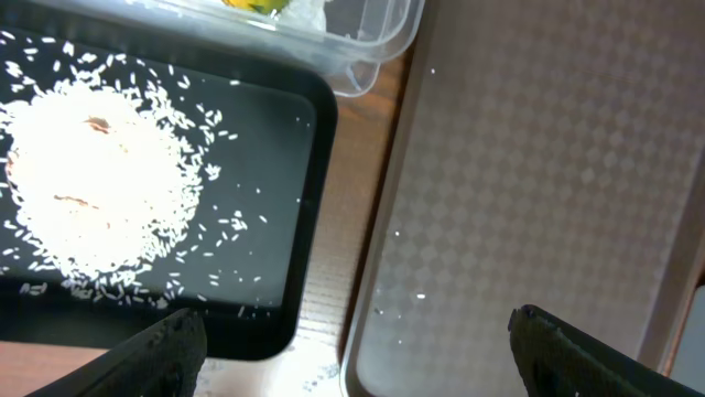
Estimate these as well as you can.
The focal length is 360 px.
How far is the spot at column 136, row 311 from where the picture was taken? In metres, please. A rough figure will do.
0.25
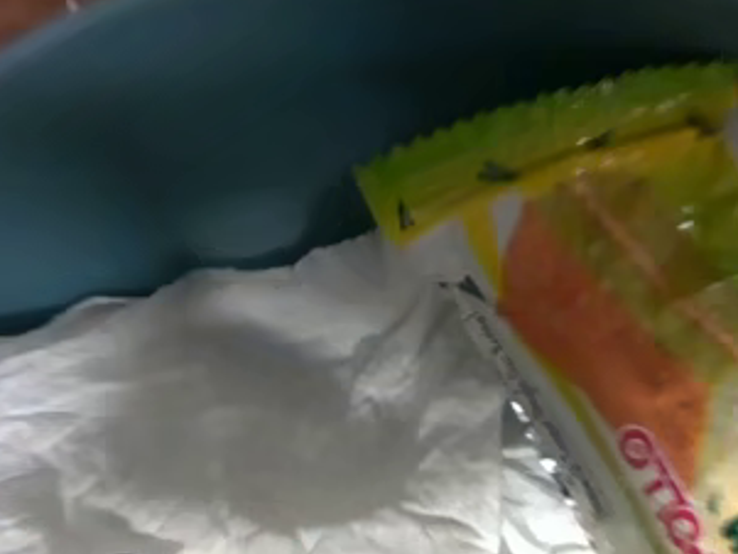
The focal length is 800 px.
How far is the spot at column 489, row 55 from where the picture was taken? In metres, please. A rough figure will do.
0.11
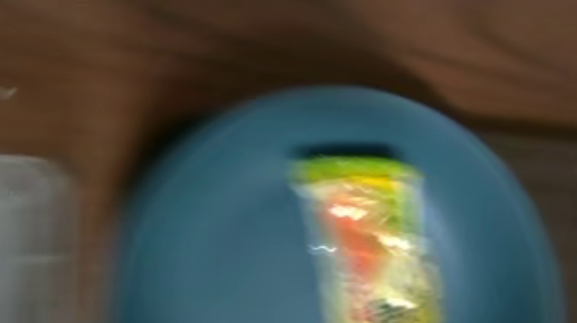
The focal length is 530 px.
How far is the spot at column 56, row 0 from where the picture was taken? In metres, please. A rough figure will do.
0.26
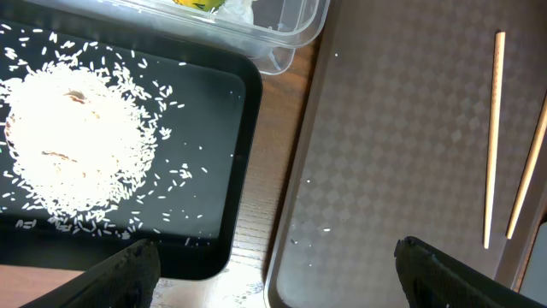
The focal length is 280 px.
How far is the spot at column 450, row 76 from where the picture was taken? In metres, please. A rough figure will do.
0.29
